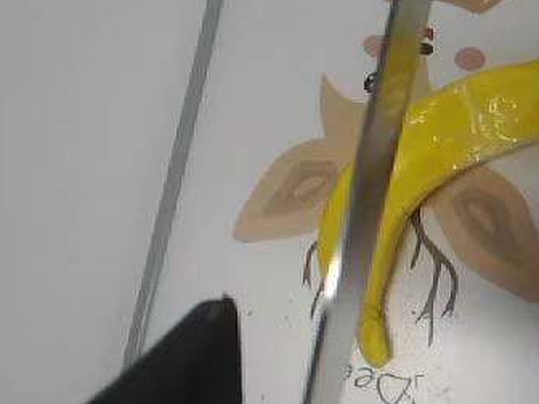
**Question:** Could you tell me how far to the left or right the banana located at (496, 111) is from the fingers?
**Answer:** Right: 0.042 metres

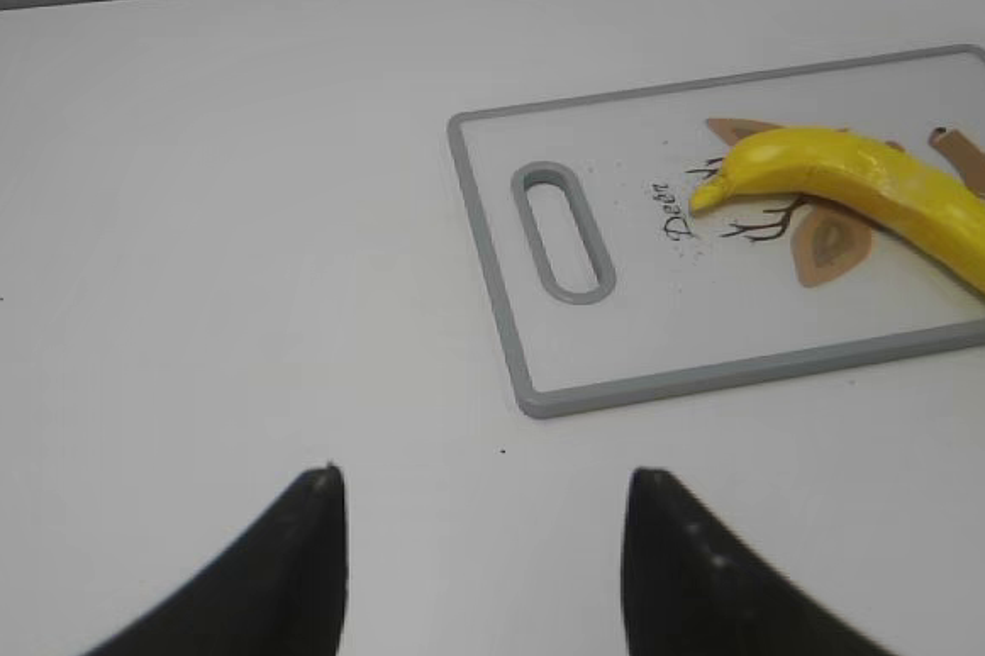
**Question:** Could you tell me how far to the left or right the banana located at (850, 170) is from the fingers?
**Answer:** Right: 0.198 metres

